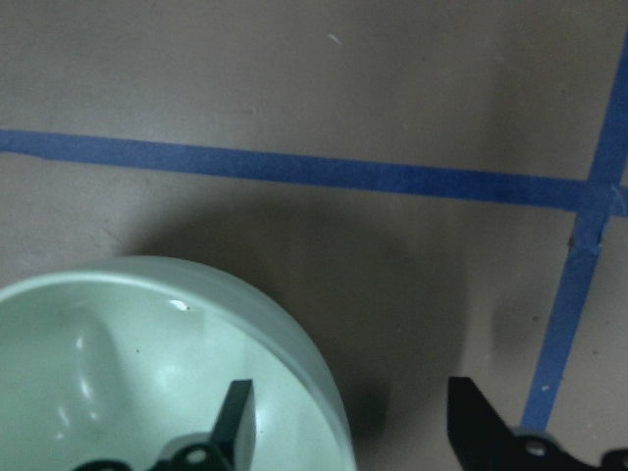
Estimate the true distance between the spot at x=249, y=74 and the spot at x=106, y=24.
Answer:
0.050 m
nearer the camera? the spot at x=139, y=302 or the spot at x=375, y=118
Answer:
the spot at x=375, y=118
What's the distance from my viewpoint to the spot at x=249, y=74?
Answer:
0.149 m
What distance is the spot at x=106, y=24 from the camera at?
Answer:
0.150 m
